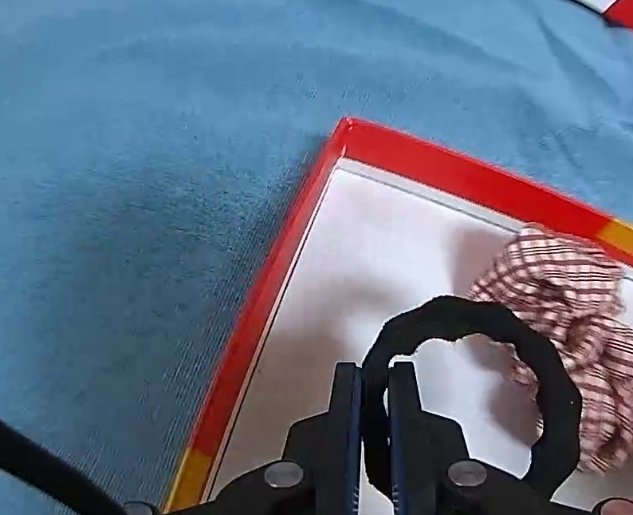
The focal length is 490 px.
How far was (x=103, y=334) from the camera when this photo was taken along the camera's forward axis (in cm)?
15.6

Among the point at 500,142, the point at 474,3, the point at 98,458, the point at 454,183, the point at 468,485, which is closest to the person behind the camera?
the point at 468,485

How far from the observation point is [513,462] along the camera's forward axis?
14.3 cm

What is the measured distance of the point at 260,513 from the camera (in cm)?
7.0

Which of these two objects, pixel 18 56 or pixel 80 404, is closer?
pixel 80 404

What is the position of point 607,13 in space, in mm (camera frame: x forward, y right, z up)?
(288, 214, 185)

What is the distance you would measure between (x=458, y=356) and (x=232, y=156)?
11.5 centimetres

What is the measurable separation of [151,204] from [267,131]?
57 millimetres

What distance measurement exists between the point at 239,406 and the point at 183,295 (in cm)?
4.4

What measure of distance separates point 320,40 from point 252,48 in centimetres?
3.4

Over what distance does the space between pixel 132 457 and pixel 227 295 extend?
6.4 cm

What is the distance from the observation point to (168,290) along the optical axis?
16.5cm

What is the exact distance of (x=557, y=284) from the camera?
14.0cm

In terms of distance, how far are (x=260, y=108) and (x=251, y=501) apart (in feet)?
0.553

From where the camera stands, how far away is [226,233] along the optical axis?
0.177m

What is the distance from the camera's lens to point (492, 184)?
0.174 m

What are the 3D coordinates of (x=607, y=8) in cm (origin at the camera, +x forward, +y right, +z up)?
(28.6, 21.3, 18.9)

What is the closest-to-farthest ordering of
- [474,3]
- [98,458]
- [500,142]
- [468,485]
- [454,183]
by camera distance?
1. [468,485]
2. [98,458]
3. [454,183]
4. [500,142]
5. [474,3]

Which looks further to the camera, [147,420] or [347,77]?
[347,77]

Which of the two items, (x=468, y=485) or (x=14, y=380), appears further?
(x=14, y=380)

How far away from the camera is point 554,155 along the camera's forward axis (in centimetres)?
20.9

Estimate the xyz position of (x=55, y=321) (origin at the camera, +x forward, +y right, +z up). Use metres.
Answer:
(0.156, -0.093, -0.023)

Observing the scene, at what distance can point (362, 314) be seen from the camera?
0.536 ft
